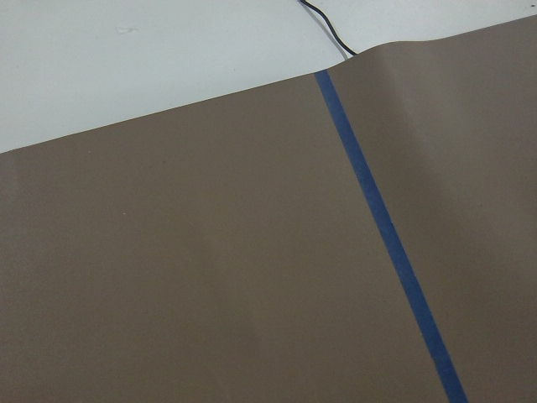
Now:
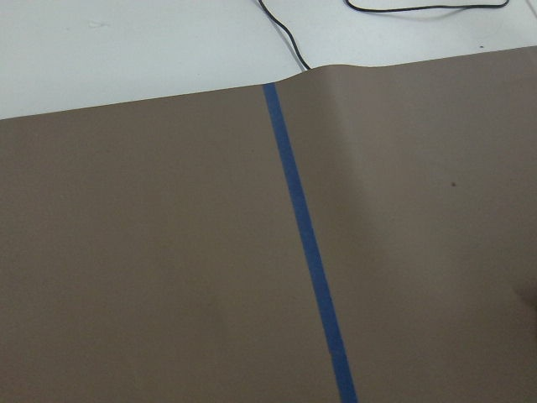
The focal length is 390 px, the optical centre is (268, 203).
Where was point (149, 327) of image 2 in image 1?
[232, 345]
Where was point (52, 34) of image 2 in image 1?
[82, 48]
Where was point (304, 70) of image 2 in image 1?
[344, 53]
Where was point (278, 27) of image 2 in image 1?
[310, 10]
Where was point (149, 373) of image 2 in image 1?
[239, 395]
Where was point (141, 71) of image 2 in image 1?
[176, 75]
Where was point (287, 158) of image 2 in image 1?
[353, 149]
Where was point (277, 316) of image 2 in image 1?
[367, 323]
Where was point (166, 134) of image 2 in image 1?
[221, 138]
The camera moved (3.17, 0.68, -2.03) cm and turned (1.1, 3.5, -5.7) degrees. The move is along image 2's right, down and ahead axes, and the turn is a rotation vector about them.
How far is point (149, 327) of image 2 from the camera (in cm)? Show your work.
Match in image 1: (232, 345)
Lens distortion: small
With the camera's turn undone = (232, 345) rotated by (-1.1, -3.5, 5.7) degrees = (193, 349)
Disparity in x = 193 − 149 = 44 px
Pixels from centre = 193 − 268 = -75 px
Depth = (focal length × move right − pixels from centre × move ahead) / disparity = (390 × 3.17 − (-75) × (-2.03)) / 44 = (1236.3 − 152.25) / 44 = 1084.05 / 44 = 24.6 cm
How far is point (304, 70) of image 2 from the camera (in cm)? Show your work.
Match in image 1: (344, 53)
Lens distortion: small
With the camera's turn undone = (344, 53) rotated by (-1.1, -3.5, 5.7) degrees = (333, 70)
Disparity in x = 333 − 304 = 29 px
Pixels from centre = 333 − 268 = 65 px
Depth = (focal length × move right − pixels from centre × move ahead) / disparity = (390 × 3.17 − 65 × (-2.03)) / 29 = (1236.3 − (-131.95)) / 29 = 1368.25 / 29 = 47.2 cm
